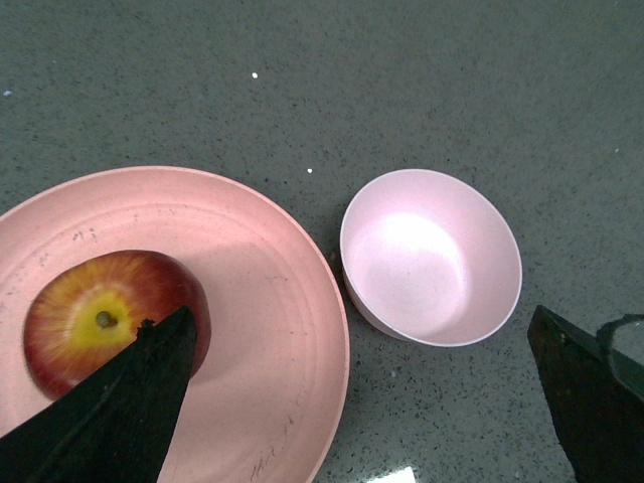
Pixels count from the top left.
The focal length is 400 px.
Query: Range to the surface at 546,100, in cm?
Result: In this image, the depth of the surface at 546,100 is roughly 41.7 cm.
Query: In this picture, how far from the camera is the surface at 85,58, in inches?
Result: The camera is separated from the surface at 85,58 by 12.9 in.
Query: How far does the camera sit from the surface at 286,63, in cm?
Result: Along the camera's viewing axis, the surface at 286,63 is 36.7 cm out.
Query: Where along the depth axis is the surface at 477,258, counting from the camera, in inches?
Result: From the viewpoint of this photo, the surface at 477,258 is 11.3 in away.
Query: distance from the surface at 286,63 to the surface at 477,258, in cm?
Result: The distance separating the surface at 286,63 and the surface at 477,258 is roughly 24.1 cm.
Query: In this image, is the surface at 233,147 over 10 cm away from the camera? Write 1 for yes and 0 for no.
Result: 1
